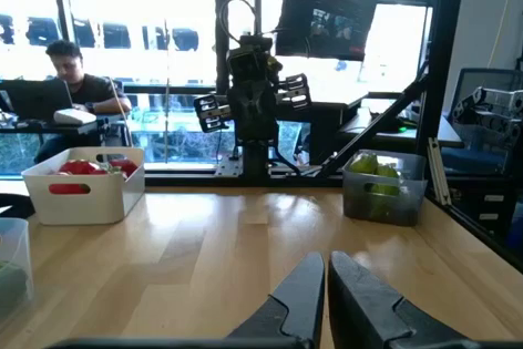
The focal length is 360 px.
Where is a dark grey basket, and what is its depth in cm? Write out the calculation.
Pixel: (393, 209)
Edge pixels: (343, 183), (424, 191)
Size in the image = √((424 - 343)² + (191 - 183)²) = 81 px
True size ≈ 13.0 cm
Distance from the camera = focal length × true size / size in the image = 360 × 13.0 / 81 = 57.8 cm
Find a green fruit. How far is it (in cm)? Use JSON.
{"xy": [363, 165], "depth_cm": 65.8}
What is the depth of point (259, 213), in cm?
63.5
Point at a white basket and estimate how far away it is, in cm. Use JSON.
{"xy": [100, 206], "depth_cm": 55.6}
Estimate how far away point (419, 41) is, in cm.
343.8
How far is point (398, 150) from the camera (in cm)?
84.3
